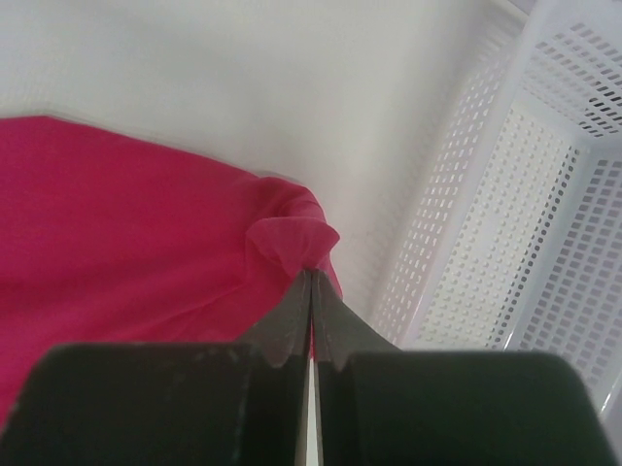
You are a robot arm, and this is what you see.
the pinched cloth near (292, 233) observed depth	17 centimeters
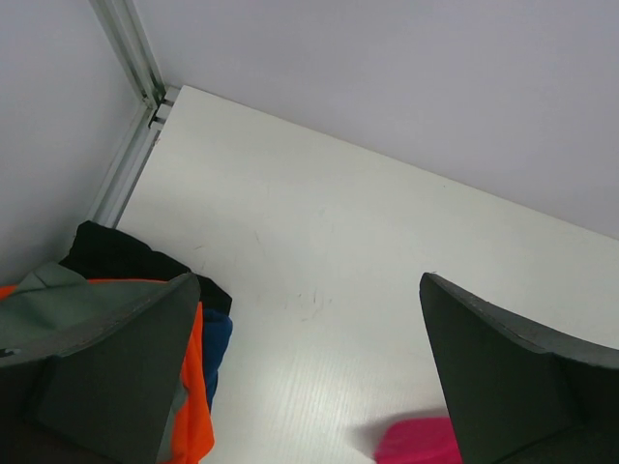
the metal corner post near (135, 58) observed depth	45 centimeters
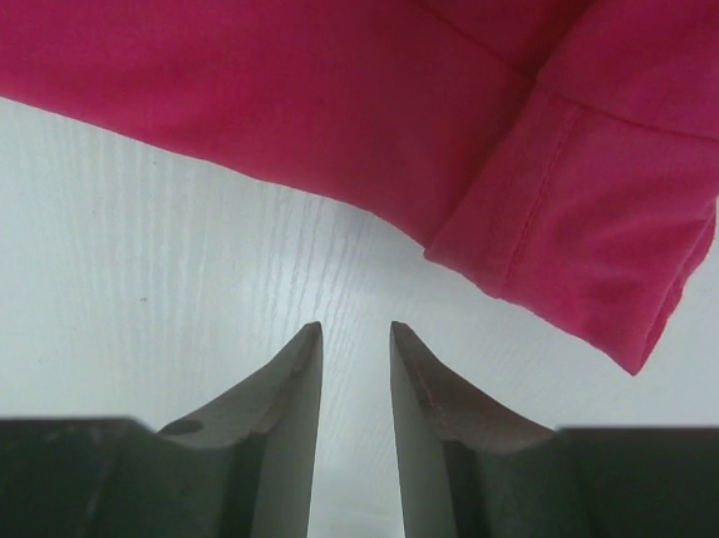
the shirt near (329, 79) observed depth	13 centimeters
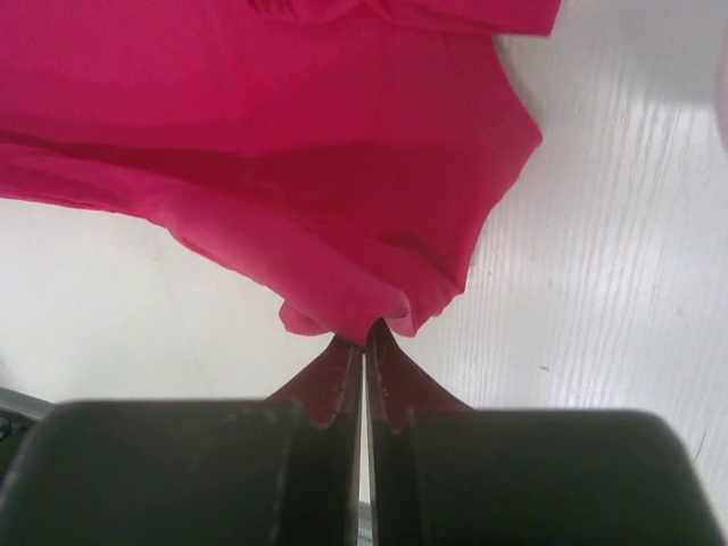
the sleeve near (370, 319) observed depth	14 centimeters
